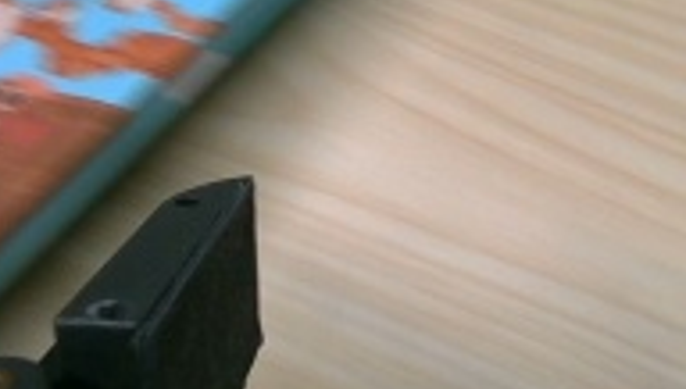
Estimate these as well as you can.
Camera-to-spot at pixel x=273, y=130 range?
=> From the viewpoint of this photo, the spot at pixel x=273, y=130 is 16.6 cm away.
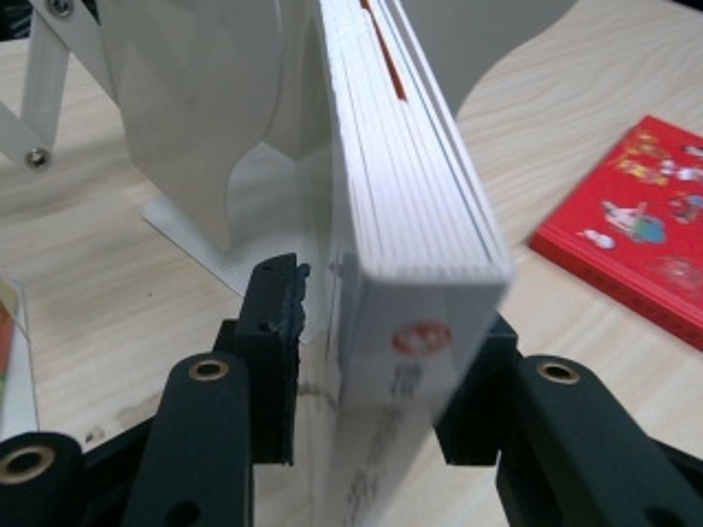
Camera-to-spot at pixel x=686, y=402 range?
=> From the viewpoint of this photo, the spot at pixel x=686, y=402 is 20.0 cm away.
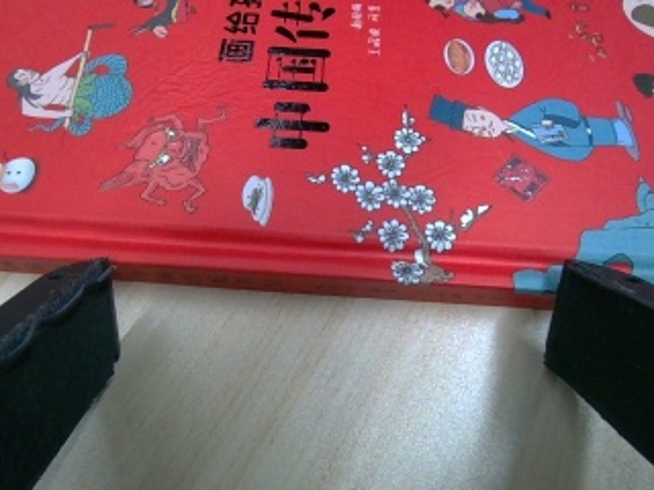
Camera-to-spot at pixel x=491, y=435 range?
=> From the viewpoint of this photo, the spot at pixel x=491, y=435 is 9.2 cm away.
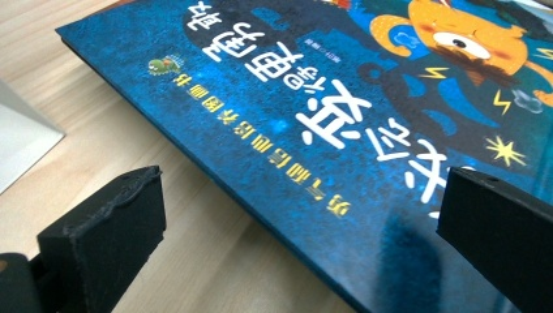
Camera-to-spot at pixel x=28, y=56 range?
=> From the viewpoint of this photo, the spot at pixel x=28, y=56 is 17.4 cm away.
